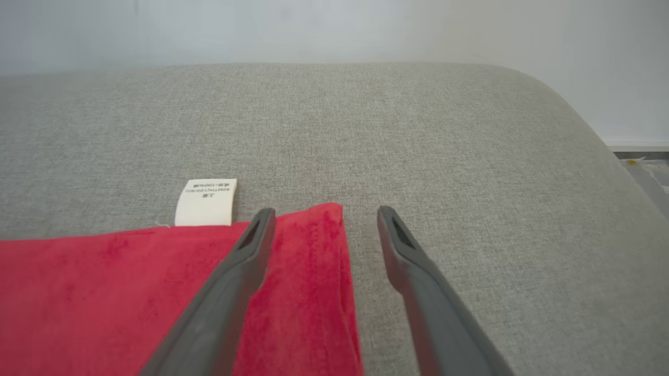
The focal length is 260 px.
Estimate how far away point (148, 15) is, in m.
0.310
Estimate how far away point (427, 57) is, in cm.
39.1
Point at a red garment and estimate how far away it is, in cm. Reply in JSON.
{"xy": [98, 290], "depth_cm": 10.7}
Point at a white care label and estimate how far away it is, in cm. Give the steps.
Pixel: (207, 194)
Edge pixels: (177, 202), (232, 202)
Span in pixels = 232 - 177 = 55 px
Physical span ≈ 2.9 cm
Depth = focal length · physical span / span in pixels = 260 · 2.9 / 55 = 13.7 cm
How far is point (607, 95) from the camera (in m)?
0.481
